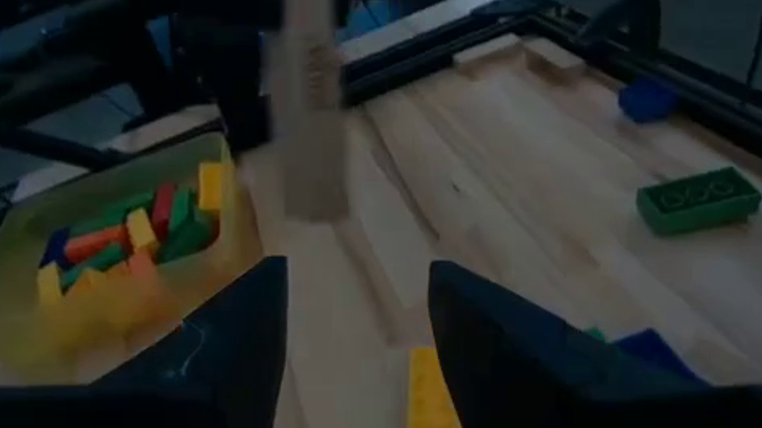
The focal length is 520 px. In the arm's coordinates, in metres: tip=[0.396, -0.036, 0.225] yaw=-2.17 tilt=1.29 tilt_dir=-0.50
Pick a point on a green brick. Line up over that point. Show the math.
Green brick: pixel (714, 199)
Where the gripper would land: below the image
Error right in the image ≈ 0.205 m
Error up in the image ≈ 0.203 m
Image right, in the arm's axes = (cos(yaw), sin(yaw)) = (cos(-2.17), sin(-2.17)) = (-0.564, -0.826)
Image up, in the arm's axes = (-sin(yaw), cos(yaw)) = (0.826, -0.564)
Move = error right × image right + error up × image up = 0.205 × (-0.564, -0.826) + 0.203 × (0.826, -0.564) = (0.052, -0.284) m
Goal = tip + move = (0.396, -0.036) + (0.052, -0.284) = (0.448, -0.320) m
Distance to move = √(0.052² + (-0.284)²) = 0.289 m
Lined up to begin with (within 0.02 m)? 0.289 ≥ 0.02, so no
